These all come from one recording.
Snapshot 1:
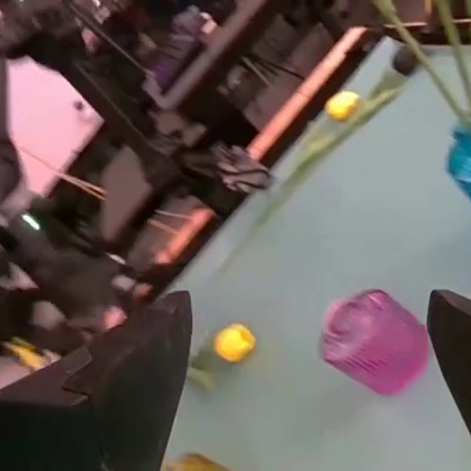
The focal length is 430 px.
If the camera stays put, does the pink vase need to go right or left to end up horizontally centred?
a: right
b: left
b
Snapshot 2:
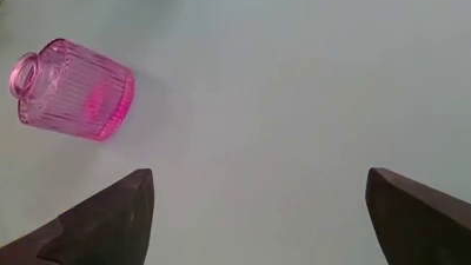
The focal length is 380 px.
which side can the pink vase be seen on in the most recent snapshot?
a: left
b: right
a
